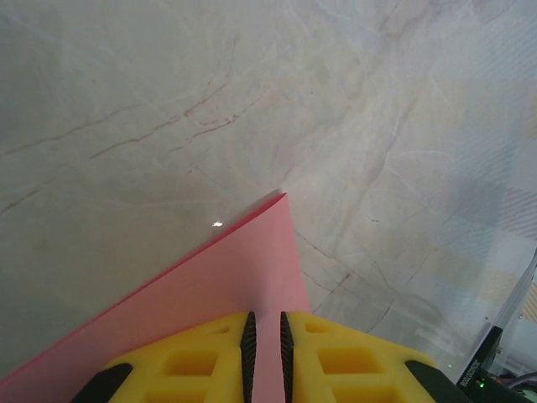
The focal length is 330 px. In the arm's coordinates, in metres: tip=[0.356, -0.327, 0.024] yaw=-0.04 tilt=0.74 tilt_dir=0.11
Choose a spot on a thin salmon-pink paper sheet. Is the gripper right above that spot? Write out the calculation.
Thin salmon-pink paper sheet: at (247, 269)
Going straight down, the gripper lands at: (258, 320)
Offset right in the image ≈ -0.004 m
Offset up in the image ≈ 0.019 m
Image right, in the arm's axes = (cos(yaw), sin(yaw)) = (cos(-0.04), sin(-0.04)) = (0.999, -0.040)
Image up, in the arm's axes = (-sin(yaw), cos(yaw)) = (0.040, 0.999)
Move = offset right × image right + offset up × image up = -0.004 × (0.999, -0.040) + 0.019 × (0.040, 0.999) = (-0.003, 0.019) m
New position = tip + move = (0.356, -0.327) + (-0.003, 0.019) = (0.353, -0.308) m
Distance to move = √((-0.003)² + 0.019²) = 0.019 m
Lined up (within 0.02 m)? 0.019 < 0.02, so yes
